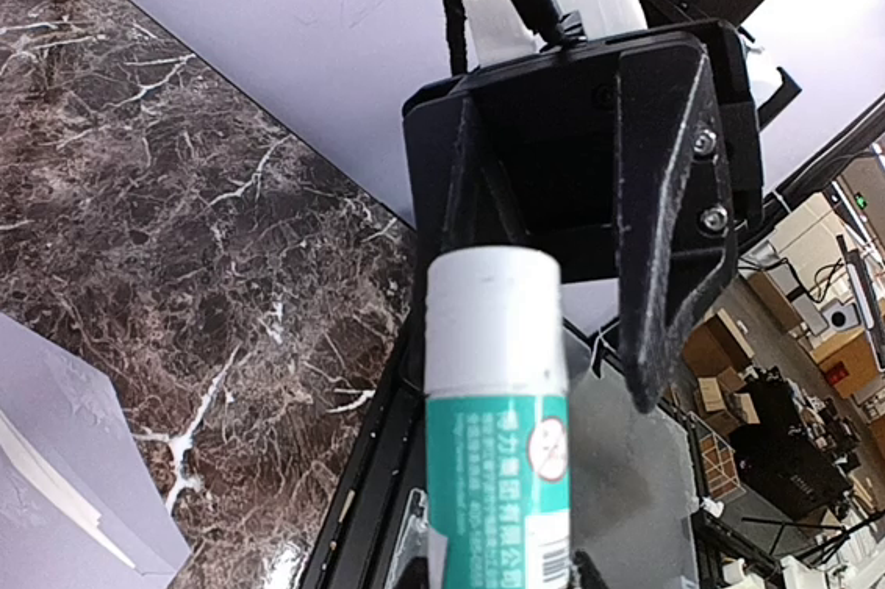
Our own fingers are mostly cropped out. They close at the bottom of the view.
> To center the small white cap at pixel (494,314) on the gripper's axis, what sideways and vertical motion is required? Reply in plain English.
Shift 0.1 cm left and 5.1 cm up.
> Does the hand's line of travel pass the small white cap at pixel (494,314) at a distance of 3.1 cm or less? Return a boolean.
false
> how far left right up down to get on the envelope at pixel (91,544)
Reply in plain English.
Just 22.1 cm left and 12.9 cm down.
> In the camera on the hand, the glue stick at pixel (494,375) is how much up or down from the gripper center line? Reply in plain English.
Roughly 4.4 cm up.
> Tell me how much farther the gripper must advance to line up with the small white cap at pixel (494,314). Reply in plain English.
It's 1.0 cm.
